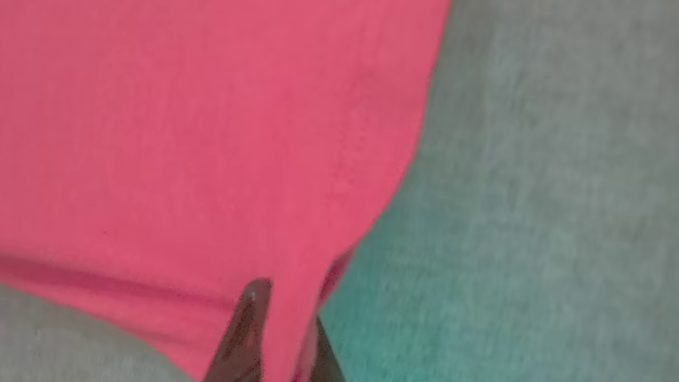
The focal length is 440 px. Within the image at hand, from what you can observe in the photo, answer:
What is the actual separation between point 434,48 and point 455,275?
0.055m

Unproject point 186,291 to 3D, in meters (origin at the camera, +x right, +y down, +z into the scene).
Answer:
(-0.036, 0.024, 0.099)

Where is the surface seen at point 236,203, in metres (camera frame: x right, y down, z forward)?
(-0.025, 0.003, 0.104)

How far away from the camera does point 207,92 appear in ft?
0.364

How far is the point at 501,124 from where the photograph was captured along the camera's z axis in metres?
0.125

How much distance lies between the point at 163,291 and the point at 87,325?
0.029 meters

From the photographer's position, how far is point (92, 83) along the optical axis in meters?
0.110

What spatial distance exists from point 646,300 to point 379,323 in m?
0.067

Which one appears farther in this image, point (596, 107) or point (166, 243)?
point (596, 107)

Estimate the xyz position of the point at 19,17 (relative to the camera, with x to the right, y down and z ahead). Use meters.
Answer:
(-0.085, -0.047, 0.112)

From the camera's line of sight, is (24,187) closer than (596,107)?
Yes

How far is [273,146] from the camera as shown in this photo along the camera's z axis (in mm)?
108

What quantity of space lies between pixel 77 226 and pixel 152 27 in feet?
0.179

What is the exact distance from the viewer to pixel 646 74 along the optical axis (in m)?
0.131

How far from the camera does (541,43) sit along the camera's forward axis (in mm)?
131

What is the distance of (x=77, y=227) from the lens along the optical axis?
102 millimetres

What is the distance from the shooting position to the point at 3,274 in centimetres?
10.1

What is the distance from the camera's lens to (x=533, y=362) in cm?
11.4

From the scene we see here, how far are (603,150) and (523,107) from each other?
0.91 inches

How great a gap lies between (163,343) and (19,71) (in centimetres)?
8.2
